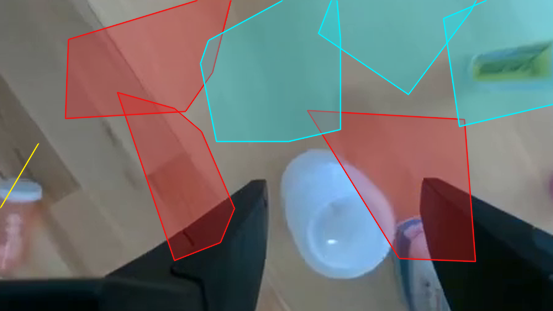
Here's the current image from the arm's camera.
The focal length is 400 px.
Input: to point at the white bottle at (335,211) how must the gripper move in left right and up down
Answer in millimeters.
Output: 4 mm left, then 10 mm down
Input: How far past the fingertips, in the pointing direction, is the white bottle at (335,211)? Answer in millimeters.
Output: 7 mm
